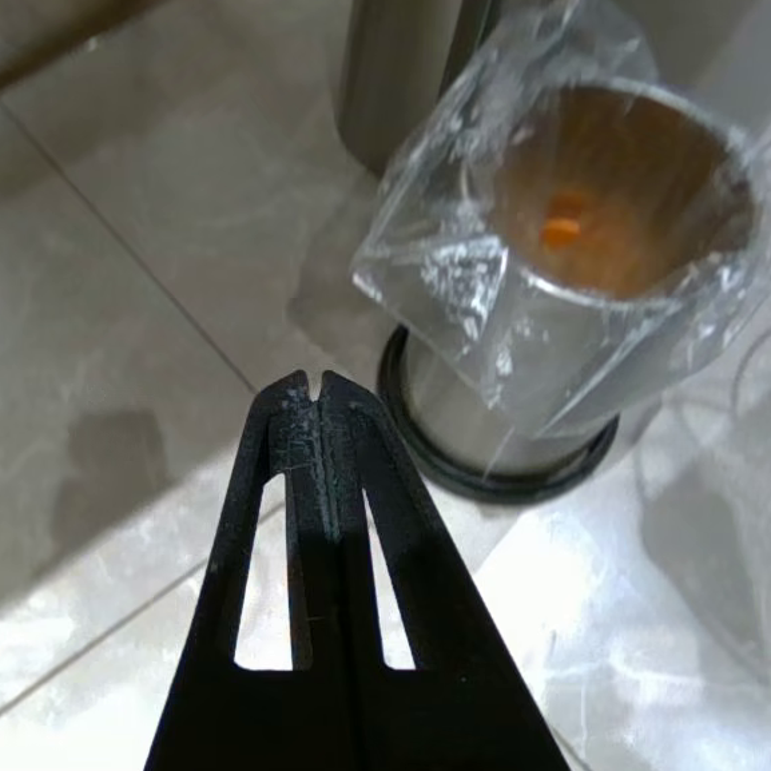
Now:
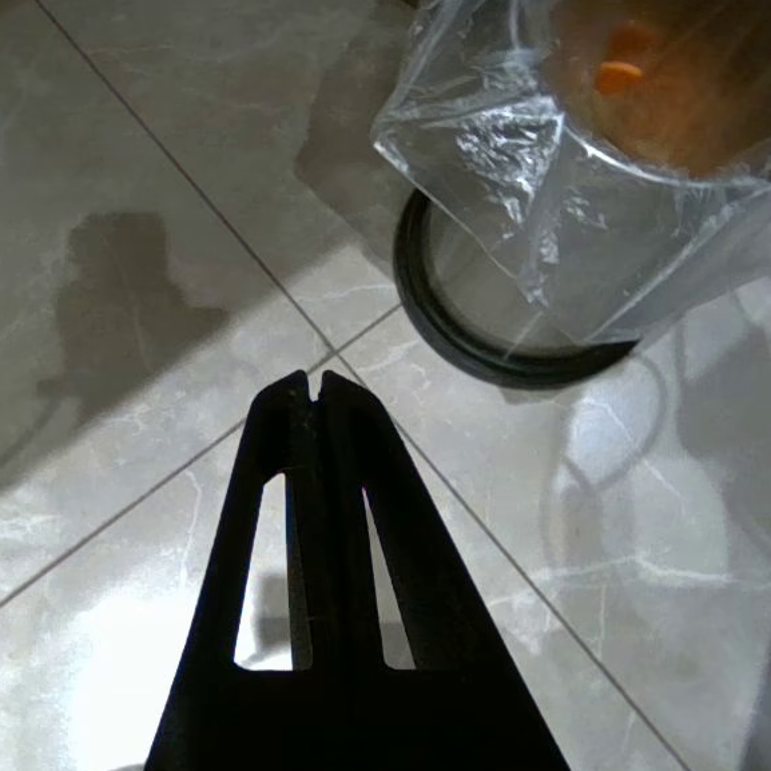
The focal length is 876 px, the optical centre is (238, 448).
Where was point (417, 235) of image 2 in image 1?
[397, 370]
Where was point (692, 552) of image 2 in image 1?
[664, 656]
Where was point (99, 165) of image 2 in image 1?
[114, 310]
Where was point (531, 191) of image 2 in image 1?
[484, 312]
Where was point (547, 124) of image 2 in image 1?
[494, 259]
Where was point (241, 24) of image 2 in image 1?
[240, 196]
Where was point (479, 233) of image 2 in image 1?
[442, 347]
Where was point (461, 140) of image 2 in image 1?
[425, 273]
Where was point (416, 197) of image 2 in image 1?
[395, 335]
